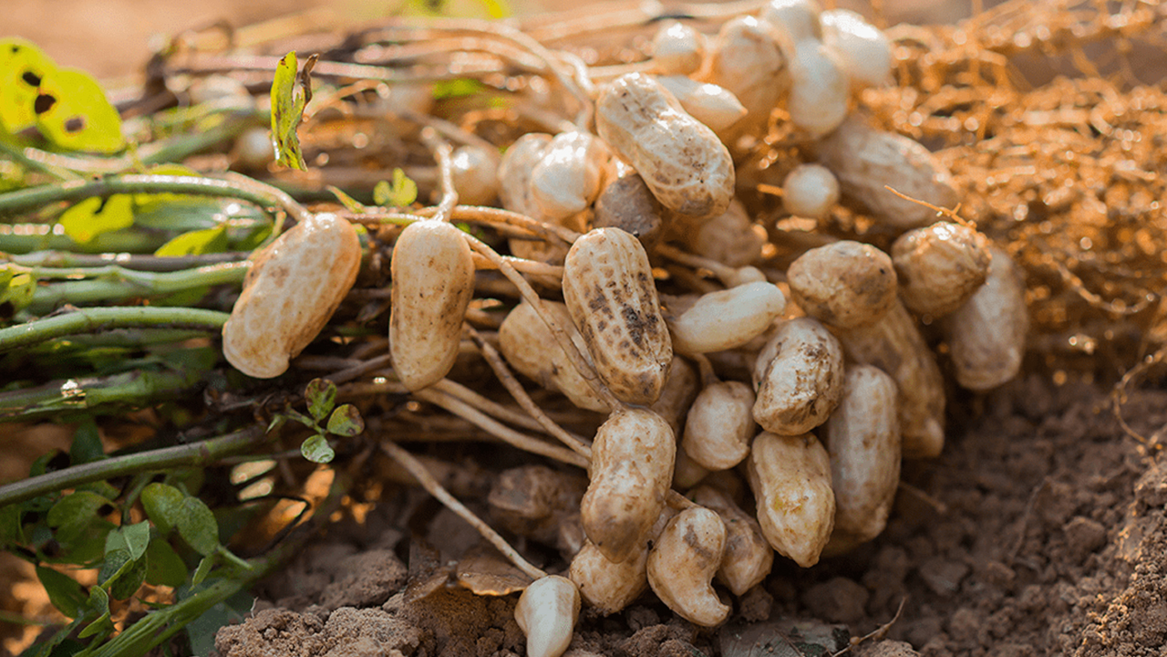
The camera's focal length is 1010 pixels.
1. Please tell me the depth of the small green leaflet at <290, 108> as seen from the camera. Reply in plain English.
That's 197 millimetres.
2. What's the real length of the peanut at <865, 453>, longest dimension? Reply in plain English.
36 millimetres.
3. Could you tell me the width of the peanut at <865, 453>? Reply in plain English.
I'd say 15 millimetres.
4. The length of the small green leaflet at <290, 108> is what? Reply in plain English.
Maybe 22 millimetres.
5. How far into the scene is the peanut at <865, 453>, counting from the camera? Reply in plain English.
208 millimetres, roughly.
